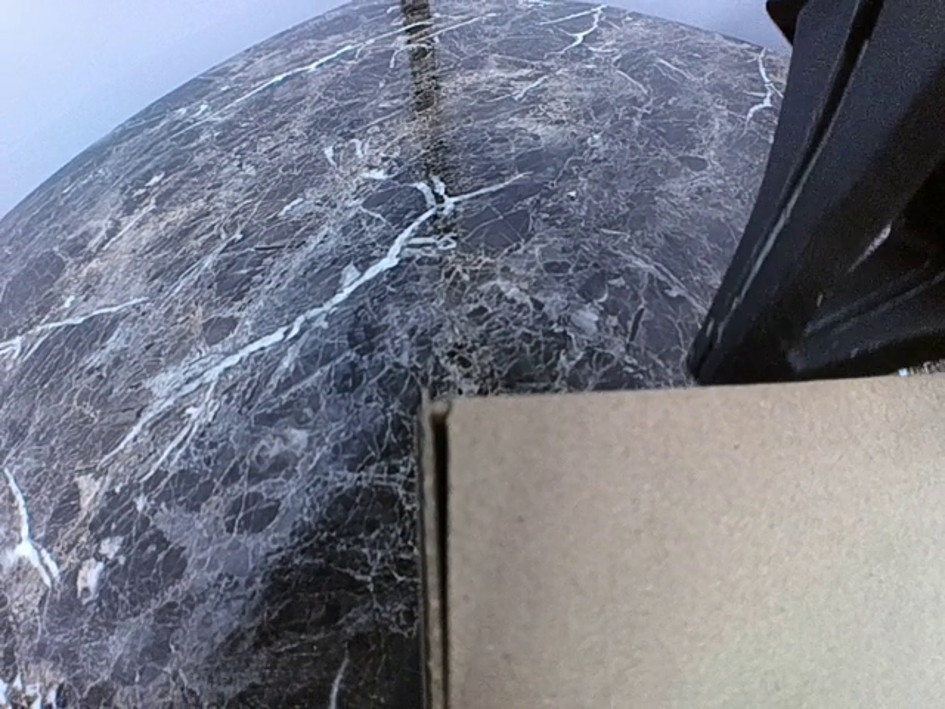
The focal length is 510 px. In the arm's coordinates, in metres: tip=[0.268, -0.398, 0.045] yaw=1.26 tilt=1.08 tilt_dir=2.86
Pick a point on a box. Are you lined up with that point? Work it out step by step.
Box: pixel (727, 545)
Where the gripper would land if lowered straight down: (472, 625)
Offset right in the picture ≈ 0.028 m
Offset up in the picture ≈ -0.003 m
Picture right, in the arm's axes = (cos(yaw), sin(yaw)) = (cos(1.26), sin(1.26)) = (0.306, 0.952)
Picture up, in the arm's axes = (-sin(yaw), cos(yaw)) = (-0.952, 0.306)
Move = offset right * picture right + offset up * picture up = 0.028 * (0.306, 0.952) + (-0.003) * (-0.952, 0.306) = (0.011, 0.026) m
Target = tip + move = (0.268, -0.398) + (0.011, 0.026) = (0.279, -0.372) m
Length of the move = sqrt(0.011^2 + 0.026^2) = 0.028 m
Lined up (within 0.02 m)? 0.028 >= 0.02, so no
